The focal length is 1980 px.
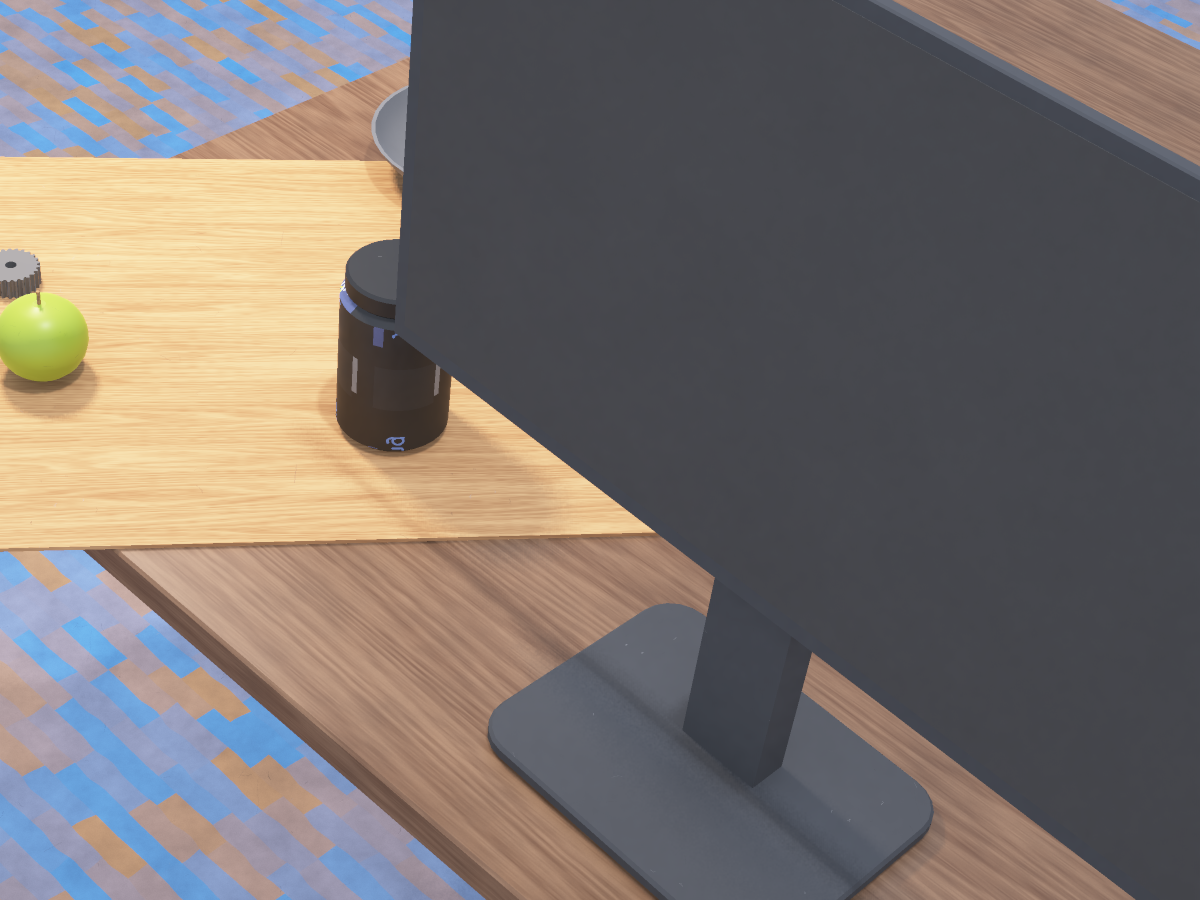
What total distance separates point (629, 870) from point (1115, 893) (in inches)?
10.75

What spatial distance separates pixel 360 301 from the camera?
1230 millimetres

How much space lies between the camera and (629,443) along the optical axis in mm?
1049

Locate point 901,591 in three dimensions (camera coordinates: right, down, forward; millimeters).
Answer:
(144, 67, 943)

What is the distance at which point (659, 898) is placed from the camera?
41.72 inches

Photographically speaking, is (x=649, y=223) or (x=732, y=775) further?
(x=732, y=775)

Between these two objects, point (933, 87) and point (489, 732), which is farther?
point (489, 732)

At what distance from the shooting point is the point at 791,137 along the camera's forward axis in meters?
0.873

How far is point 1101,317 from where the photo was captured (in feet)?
2.597

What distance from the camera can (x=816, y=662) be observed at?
47.57 inches

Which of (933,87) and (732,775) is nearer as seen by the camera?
(933,87)

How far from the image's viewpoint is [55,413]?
1.296 meters

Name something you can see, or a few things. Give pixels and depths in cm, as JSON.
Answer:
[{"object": "jar", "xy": [381, 363], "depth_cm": 124.9}]

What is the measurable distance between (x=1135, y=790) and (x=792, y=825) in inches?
10.10

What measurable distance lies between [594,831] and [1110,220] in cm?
47.6

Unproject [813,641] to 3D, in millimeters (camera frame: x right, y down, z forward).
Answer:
(109, 97, 1007)

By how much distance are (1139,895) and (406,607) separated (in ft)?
1.577

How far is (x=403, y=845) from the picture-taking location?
2147 millimetres
